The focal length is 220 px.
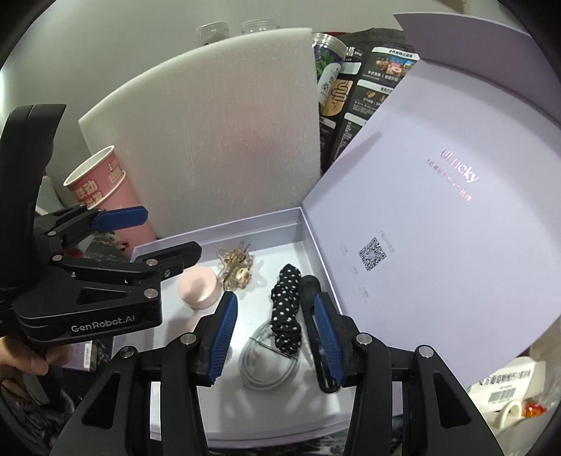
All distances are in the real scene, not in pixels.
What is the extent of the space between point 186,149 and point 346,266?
19.8cm

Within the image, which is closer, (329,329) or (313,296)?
(329,329)

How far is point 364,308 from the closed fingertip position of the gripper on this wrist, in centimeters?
6.3

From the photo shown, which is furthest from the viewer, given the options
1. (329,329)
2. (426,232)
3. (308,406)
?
(308,406)

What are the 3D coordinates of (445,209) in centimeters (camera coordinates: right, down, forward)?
(10.3, -1.8, 10.1)

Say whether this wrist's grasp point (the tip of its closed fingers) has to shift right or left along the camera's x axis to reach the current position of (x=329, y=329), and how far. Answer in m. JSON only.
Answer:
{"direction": "right", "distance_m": 0.021}

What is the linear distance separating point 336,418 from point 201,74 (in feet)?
1.08

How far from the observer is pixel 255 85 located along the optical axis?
151mm

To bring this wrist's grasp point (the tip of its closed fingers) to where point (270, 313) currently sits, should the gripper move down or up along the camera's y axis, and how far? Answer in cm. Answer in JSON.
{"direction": "down", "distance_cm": 4.2}

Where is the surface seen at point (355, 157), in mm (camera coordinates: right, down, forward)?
(74, -77, 184)

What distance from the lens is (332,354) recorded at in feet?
0.24

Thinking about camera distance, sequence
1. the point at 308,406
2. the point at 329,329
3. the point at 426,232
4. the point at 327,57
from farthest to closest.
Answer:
the point at 327,57 → the point at 308,406 → the point at 426,232 → the point at 329,329

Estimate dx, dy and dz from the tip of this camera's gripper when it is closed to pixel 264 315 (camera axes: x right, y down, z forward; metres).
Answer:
(-0.014, 0.044, 0.090)

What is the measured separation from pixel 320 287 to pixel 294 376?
3.55 inches

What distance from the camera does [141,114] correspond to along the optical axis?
0.575 ft

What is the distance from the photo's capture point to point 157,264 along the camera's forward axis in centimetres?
11.2

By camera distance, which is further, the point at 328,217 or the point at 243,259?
the point at 243,259

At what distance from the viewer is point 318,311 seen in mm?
102

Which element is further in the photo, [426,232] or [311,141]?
[311,141]

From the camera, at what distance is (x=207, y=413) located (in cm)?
15.3

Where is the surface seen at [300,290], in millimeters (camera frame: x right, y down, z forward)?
(23, 48, 198)

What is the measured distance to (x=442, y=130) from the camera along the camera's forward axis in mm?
106

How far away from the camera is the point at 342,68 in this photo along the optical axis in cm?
21.9

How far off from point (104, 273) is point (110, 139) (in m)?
0.23

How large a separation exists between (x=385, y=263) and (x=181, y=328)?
22.1cm

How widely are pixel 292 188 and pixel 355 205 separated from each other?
0.08 m

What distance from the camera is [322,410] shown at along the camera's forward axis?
0.479ft
